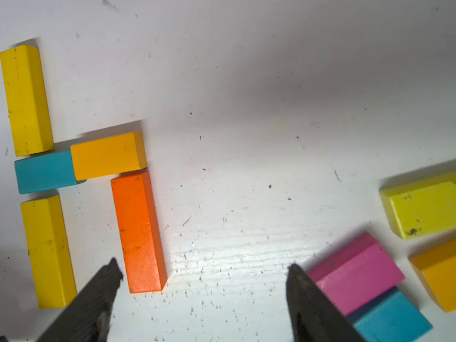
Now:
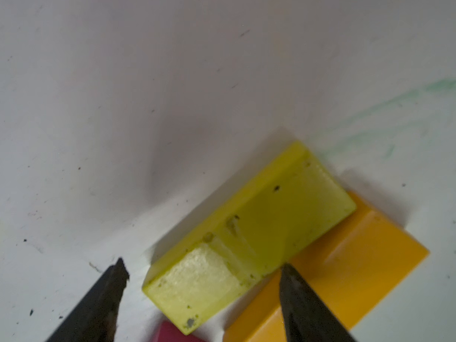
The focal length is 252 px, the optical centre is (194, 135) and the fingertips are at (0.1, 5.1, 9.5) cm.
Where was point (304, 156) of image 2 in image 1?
out of view
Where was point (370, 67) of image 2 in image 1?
out of view
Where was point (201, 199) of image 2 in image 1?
[440, 161]
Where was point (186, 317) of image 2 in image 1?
[411, 227]
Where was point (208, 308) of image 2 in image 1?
[430, 227]
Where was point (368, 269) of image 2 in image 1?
out of view
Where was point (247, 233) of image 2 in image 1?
out of view
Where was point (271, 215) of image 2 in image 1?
out of view
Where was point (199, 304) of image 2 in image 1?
[426, 222]
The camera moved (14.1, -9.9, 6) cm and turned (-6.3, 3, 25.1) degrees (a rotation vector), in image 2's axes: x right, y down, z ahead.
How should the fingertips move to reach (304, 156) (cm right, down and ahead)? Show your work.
In image 1: out of view, so can't triangulate
Depth by eye ≈ 9.1 cm
Right of the camera = (x - centre x) × depth / focal length = (304 - 194) × 9.1 / 252 = 4.0 cm
Down from the camera = (y - centre y) × depth / focal length = (156 - 135) × 9.1 / 252 = 0.8 cm
Offset = (right, down, depth) - fingertips = (4.0, 0.8, 9.1) - (0.1, 5.1, 9.5) = (3.9, -4.3, -0.4) cm
Is that point where the fingertips would close? no
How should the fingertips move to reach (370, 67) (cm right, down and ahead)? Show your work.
In image 1: out of view, so can't triangulate
Depth by eye ≈ 9.3 cm
Right of the camera = (x - centre x) × depth / focal length = (370 - 194) × 9.3 / 252 = 6.5 cm
Down from the camera = (y - centre y) × depth / focal length = (67 - 135) × 9.3 / 252 = -2.5 cm
Offset = (right, down, depth) - fingertips = (6.5, -2.5, 9.3) - (0.1, 5.1, 9.5) = (6.4, -7.6, -0.2) cm
Is that point where the fingertips would close? no
